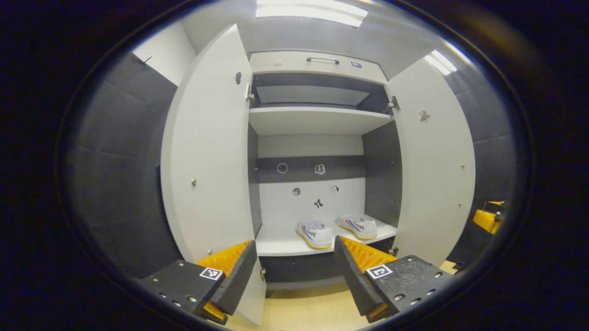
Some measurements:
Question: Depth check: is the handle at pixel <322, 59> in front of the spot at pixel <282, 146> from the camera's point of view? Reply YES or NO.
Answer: YES.

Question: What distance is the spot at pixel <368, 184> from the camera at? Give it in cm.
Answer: The camera is 64.5 cm from the spot at pixel <368, 184>.

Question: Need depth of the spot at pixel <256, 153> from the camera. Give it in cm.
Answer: Looks like 59.5 cm.

